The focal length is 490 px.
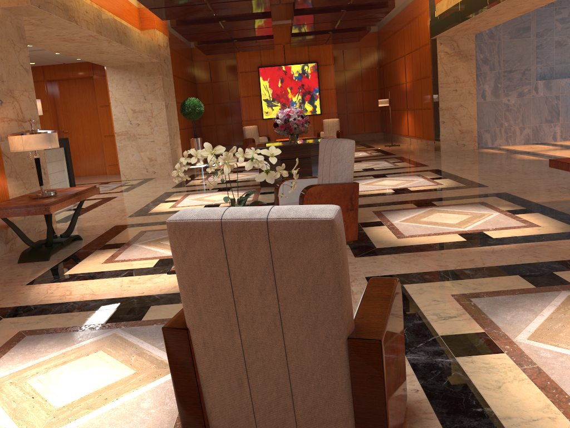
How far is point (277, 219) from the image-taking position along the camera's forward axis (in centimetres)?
140

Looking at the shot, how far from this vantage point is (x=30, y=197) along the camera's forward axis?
16.3ft

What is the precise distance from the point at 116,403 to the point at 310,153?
634 centimetres

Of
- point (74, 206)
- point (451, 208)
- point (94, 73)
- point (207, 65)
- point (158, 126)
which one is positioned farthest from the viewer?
point (207, 65)

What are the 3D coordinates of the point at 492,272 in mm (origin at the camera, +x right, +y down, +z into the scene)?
(1475, 558, 3510)

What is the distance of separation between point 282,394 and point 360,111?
58.7 ft

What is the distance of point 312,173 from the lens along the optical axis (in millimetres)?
8456

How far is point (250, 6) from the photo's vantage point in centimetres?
923

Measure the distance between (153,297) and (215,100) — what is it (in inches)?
623

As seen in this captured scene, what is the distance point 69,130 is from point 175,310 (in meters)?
11.9

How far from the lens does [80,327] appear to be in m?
3.16

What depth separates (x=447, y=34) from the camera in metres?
11.4

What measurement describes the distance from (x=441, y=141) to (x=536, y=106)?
2.51 metres

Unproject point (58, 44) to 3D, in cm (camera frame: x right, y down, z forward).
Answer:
(-386, -255, 842)

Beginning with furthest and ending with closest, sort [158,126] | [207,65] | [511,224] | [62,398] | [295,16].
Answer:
[207,65] → [158,126] → [295,16] → [511,224] → [62,398]

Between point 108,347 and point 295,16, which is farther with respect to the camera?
point 295,16

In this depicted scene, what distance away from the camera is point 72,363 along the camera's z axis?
2680 mm

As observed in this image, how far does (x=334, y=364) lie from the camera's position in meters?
1.49

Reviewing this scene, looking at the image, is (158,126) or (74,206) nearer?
(74,206)

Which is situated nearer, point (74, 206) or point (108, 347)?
point (108, 347)

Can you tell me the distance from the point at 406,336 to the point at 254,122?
14.5m

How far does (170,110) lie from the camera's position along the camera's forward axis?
1245 centimetres

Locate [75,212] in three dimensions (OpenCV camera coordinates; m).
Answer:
(-2.37, 0.21, 5.58)
